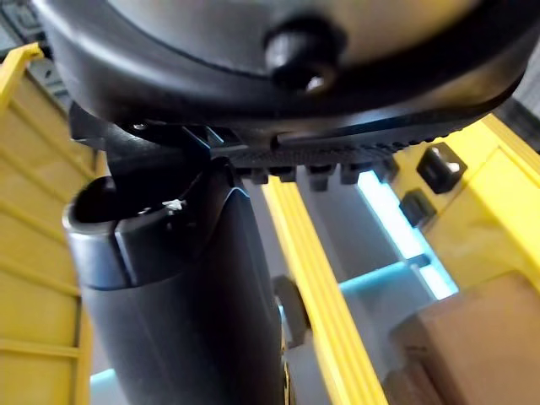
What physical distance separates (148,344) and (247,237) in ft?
0.116

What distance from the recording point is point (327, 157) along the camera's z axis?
0.256ft

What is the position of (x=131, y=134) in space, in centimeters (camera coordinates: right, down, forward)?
(-3.5, -1.8, 6.2)

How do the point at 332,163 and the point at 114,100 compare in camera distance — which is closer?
the point at 114,100

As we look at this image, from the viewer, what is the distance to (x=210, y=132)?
67 millimetres

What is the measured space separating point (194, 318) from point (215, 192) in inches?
1.18

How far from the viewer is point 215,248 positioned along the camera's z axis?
2.40 inches

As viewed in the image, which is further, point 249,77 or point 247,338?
point 247,338

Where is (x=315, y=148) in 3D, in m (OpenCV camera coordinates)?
(0.012, -0.017, 0.073)

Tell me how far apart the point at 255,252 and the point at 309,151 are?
3.5 centimetres

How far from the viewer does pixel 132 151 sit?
0.208 ft

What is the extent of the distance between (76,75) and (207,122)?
0.025 meters

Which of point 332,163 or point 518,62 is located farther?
point 332,163

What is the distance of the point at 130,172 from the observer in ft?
0.211

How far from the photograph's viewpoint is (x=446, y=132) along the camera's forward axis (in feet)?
0.209

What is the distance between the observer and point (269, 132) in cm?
6.1

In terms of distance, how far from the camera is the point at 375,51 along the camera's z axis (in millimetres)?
45

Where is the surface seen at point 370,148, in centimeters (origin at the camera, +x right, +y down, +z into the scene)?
(2.7, -1.7, 7.2)

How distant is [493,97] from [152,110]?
0.231 ft

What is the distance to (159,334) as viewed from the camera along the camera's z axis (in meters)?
0.057

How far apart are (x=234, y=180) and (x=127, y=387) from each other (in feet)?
0.196
